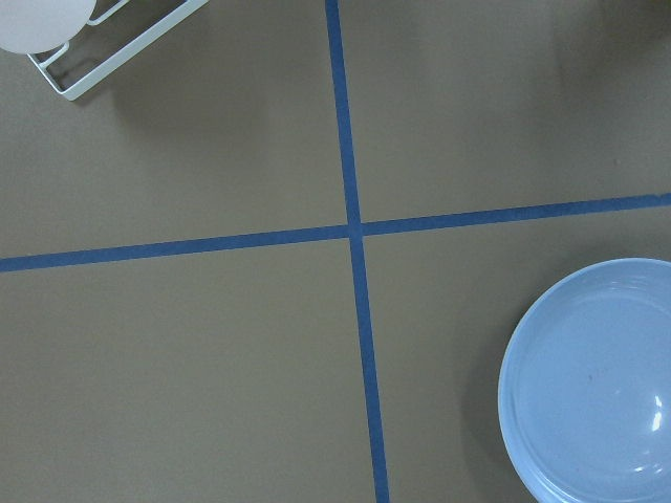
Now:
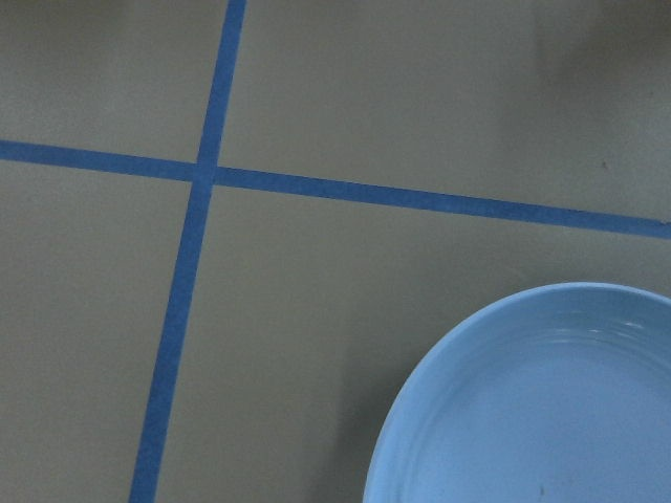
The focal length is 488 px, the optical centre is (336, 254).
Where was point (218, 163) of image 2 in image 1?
[361, 221]
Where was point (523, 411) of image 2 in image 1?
[576, 336]
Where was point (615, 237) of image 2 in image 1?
[625, 212]
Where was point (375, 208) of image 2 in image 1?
[467, 228]
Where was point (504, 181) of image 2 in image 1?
[548, 190]
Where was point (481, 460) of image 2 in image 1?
[555, 368]
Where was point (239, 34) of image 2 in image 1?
[349, 120]
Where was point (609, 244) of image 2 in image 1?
[621, 218]
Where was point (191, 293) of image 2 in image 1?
[368, 308]
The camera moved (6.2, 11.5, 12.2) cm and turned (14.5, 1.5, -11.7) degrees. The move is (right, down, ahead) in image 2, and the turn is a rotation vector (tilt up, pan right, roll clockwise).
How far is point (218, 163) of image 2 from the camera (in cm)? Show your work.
Same point in image 1: (361, 221)
Lens distortion: small
Corrected for the turn = (361, 221) rotated by (-14.5, -1.5, 11.7) degrees = (342, 349)
Shift in y = 349 - 163 = 186 px
Pixels from centre = 349 - 254 = 95 px
Depth = (focal length * move down - pixels from centre * move ahead) / shift = (488 * 11.5 - 95 * 12.2) / 186 = (5612 - 1159) / 186 = 4453 / 186 = 23.9 cm
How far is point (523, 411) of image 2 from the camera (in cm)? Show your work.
Same point in image 1: (576, 336)
Lens distortion: small
Corrected for the turn = (576, 336) rotated by (-14.5, -1.5, 11.7) degrees = (545, 520)
Shift in y = 520 - 411 = 109 px
Pixels from centre = 520 - 254 = 266 px
Depth = (focal length * move down - pixels from centre * move ahead) / shift = (488 * 11.5 - 266 * 12.2) / 109 = (5612 - 3245.2) / 109 = 2366.8 / 109 = 21.7 cm
